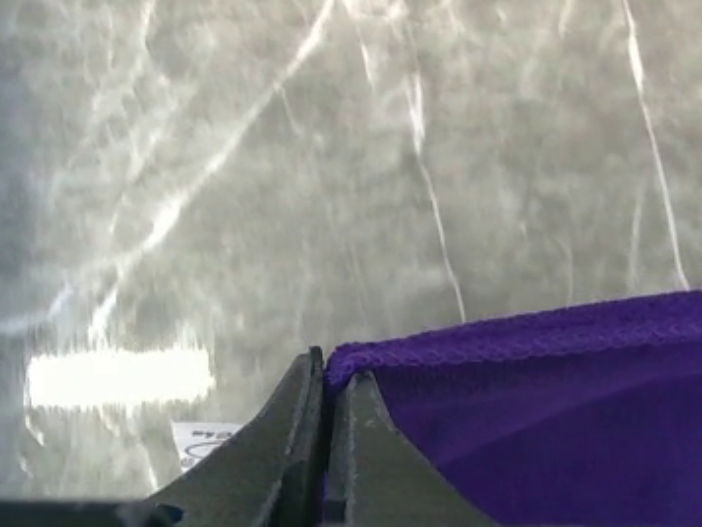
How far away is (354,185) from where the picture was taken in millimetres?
303

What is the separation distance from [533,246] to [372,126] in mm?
81

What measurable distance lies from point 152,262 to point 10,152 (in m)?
0.066

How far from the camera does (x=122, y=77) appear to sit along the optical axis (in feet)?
0.972

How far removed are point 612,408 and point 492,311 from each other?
63mm

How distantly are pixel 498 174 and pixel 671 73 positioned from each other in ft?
0.300

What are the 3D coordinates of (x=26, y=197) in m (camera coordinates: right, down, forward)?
(-0.120, -0.024, 0.286)

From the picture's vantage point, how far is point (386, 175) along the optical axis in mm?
305

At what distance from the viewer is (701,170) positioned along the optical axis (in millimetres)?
324

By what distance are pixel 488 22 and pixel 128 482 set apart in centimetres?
22.9

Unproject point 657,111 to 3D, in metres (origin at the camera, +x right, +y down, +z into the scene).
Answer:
(0.130, -0.065, 0.325)

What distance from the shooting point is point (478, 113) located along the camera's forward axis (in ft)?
1.029

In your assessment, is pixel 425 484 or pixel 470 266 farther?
pixel 470 266

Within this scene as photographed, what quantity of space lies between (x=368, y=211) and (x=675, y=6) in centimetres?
16.5

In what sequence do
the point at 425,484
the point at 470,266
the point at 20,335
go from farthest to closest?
the point at 470,266, the point at 20,335, the point at 425,484

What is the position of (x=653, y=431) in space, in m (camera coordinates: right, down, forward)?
(0.123, 0.068, 0.306)

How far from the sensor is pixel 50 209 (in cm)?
28.7

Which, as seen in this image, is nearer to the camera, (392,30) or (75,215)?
(75,215)

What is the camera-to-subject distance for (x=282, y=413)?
0.111 m

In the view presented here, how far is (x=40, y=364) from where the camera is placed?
0.279 metres

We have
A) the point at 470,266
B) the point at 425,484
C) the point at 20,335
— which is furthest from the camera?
the point at 470,266

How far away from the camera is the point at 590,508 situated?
0.297m
